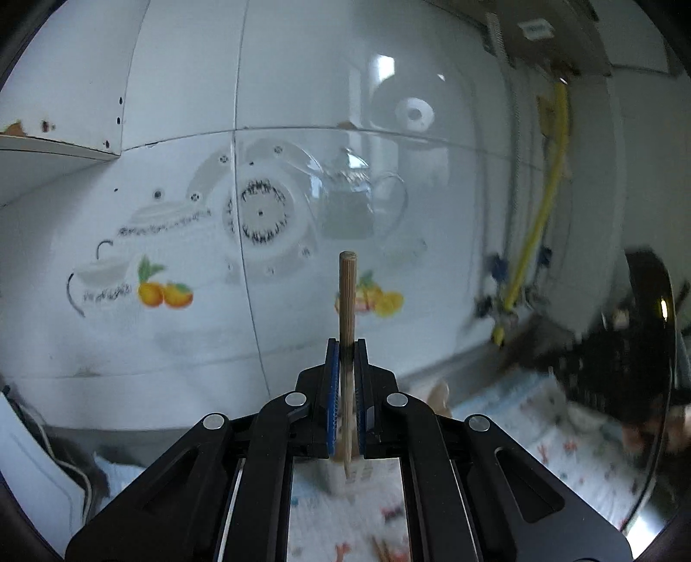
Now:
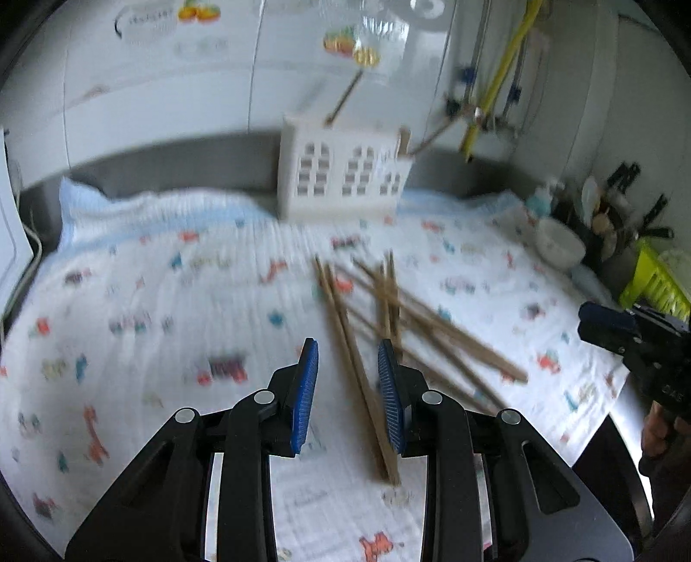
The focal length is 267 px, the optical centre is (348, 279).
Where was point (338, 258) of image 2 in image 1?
[391, 531]
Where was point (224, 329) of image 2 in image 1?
out of view
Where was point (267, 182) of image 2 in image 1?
hidden
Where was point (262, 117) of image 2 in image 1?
hidden
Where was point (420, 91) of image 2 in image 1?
[450, 310]
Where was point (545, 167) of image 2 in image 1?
[574, 313]
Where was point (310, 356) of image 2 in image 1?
on the gripper
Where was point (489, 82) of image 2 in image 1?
[516, 251]
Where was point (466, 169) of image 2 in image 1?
[498, 356]
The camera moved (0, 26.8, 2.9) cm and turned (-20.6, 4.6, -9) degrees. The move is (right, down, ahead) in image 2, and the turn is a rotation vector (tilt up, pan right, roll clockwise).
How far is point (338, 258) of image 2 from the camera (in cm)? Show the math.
In image 1: (391, 531)
Lens distortion: too large to triangulate
Depth ≈ 31.9 cm
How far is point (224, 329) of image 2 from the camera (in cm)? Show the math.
In image 1: out of view, so can't triangulate
Depth ≈ 21.7 cm
